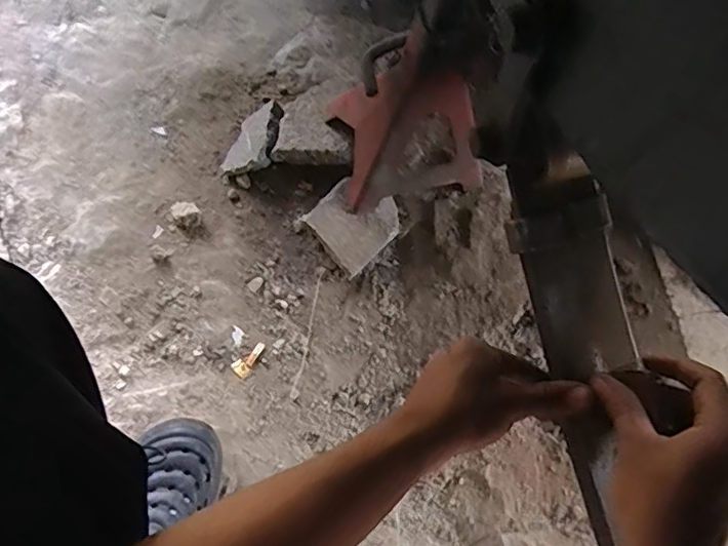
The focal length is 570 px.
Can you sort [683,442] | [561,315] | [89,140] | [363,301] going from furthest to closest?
[89,140], [363,301], [561,315], [683,442]

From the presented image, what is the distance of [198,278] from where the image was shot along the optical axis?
2.394ft

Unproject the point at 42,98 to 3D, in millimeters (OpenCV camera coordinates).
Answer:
(-448, -244, 800)

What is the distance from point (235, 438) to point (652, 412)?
446 mm

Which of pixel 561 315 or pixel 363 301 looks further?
pixel 363 301

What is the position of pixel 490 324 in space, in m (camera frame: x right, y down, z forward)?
(0.152, 0.062, 0.688)

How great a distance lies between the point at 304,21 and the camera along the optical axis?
87.2cm

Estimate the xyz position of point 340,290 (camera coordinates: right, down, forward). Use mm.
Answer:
(-29, 23, 726)

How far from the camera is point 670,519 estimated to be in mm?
316

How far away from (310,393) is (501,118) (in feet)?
1.41

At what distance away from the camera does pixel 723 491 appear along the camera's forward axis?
31.8 centimetres

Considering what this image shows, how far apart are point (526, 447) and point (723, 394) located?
336 millimetres

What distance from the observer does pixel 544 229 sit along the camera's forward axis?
0.41 m

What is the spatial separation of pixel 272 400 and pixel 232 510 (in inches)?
14.08

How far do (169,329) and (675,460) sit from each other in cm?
56.0

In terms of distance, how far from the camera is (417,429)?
1.184 ft

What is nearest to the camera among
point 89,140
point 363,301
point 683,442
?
point 683,442

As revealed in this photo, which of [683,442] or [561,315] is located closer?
[683,442]

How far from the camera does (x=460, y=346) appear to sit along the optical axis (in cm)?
42.6

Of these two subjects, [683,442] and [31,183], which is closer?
[683,442]

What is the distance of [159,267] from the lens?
0.73 m

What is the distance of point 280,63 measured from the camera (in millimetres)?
833

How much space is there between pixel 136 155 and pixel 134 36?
194 mm
